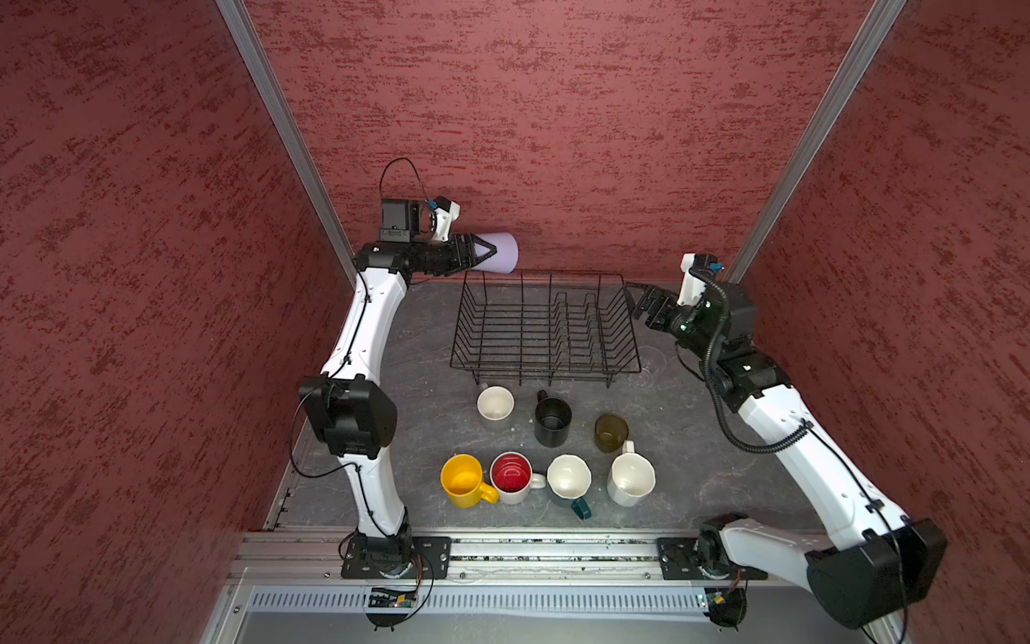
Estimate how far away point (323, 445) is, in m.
0.898
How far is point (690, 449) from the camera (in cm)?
90.2
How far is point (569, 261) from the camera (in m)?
1.209
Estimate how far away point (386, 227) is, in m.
0.648
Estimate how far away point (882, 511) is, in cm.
40.4
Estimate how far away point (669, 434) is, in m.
0.928
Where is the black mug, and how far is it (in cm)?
(552, 416), 91.3 cm
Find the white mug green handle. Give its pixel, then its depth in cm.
(569, 475), 81.8 cm
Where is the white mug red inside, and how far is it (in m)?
(512, 474), 0.856 m
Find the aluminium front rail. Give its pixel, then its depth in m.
(279, 555), 0.766 m
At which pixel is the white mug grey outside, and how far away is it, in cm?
(493, 402), 90.9 cm
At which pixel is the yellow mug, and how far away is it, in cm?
(462, 475), 84.0 cm
